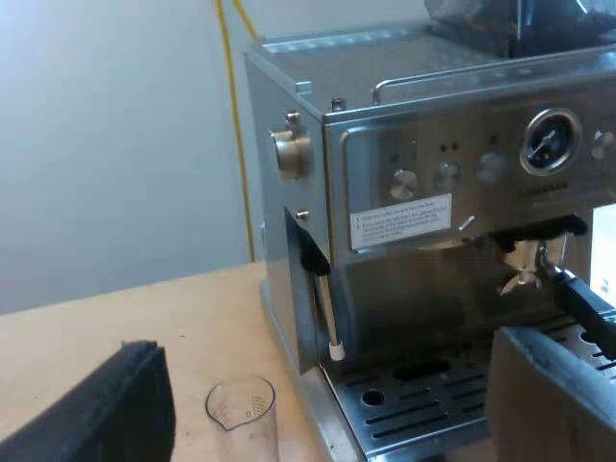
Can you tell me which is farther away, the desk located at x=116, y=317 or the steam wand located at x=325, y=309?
My answer is the desk.
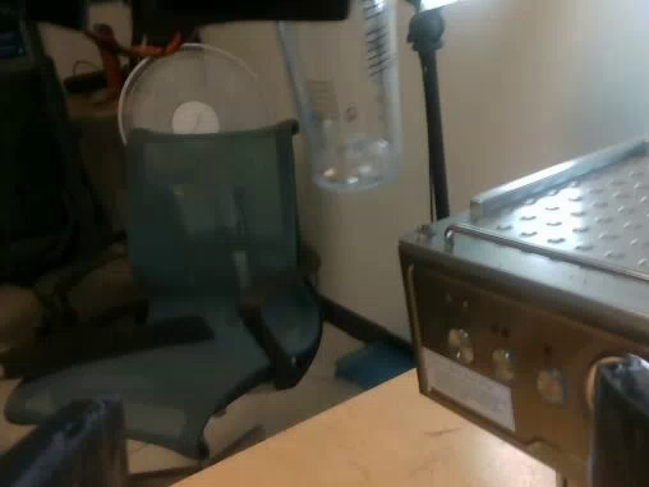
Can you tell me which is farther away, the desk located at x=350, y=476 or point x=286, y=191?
My answer is point x=286, y=191.
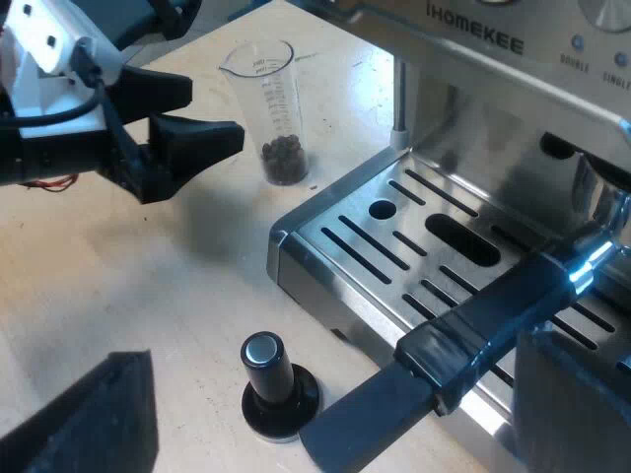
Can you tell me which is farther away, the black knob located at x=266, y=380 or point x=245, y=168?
My answer is point x=245, y=168.
